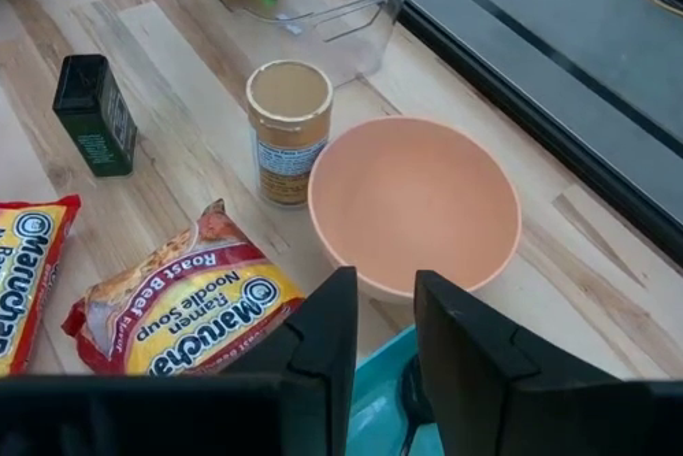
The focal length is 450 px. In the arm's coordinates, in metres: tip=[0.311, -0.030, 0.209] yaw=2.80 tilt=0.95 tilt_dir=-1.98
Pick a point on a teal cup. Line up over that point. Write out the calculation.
Teal cup: at (374, 399)
Spot straight below the gripper: (331, 423)
Error right in the image ≈ 0.027 m
Error up in the image ≈ 0.014 m
Image right, in the arm's axes = (cos(yaw), sin(yaw)) = (cos(2.80), sin(2.80)) = (-0.942, 0.335)
Image up, in the arm's axes = (-sin(yaw), cos(yaw)) = (-0.335, -0.942)
Move = error right × image right + error up × image up = 0.027 × (-0.942, 0.335) + 0.014 × (-0.335, -0.942) = (-0.030, -0.004) m
Goal = tip + move = (0.311, -0.030) + (-0.030, -0.004) = (0.281, -0.034) m
Length of the move = √((-0.030)² + (-0.004)²) = 0.030 m
Lined up before the move (within 0.02 m)? 0.030 ≥ 0.02, so no
